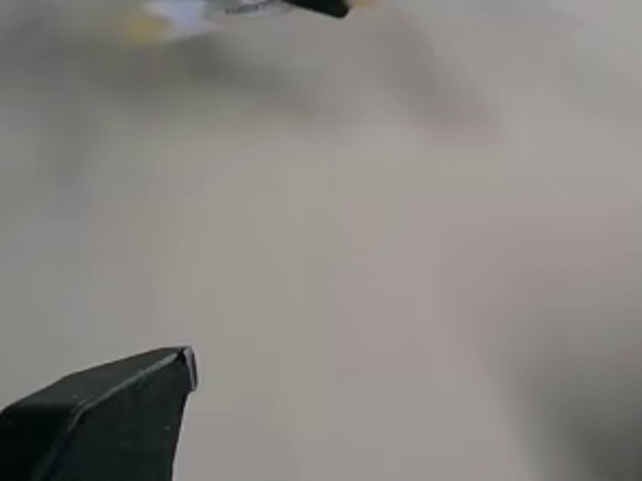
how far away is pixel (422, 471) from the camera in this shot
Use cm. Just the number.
24.3
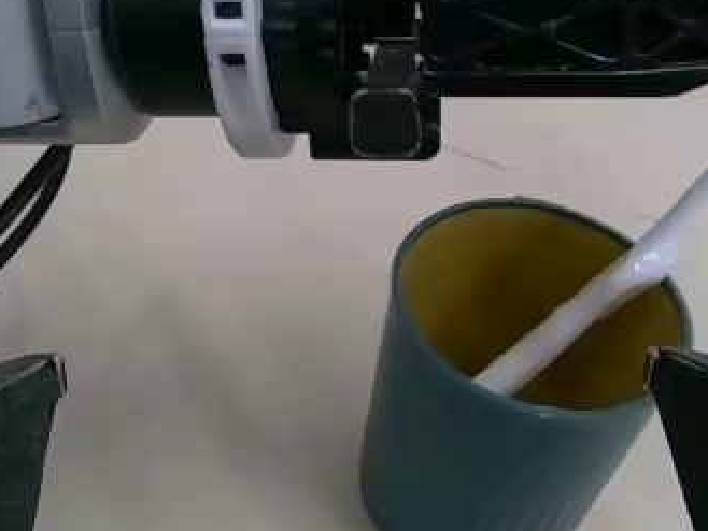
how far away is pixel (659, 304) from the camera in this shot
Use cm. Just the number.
22.4
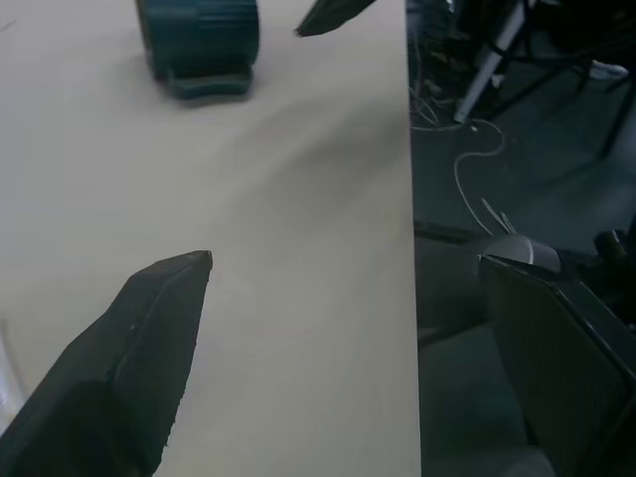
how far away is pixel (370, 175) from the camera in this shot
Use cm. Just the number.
30.5
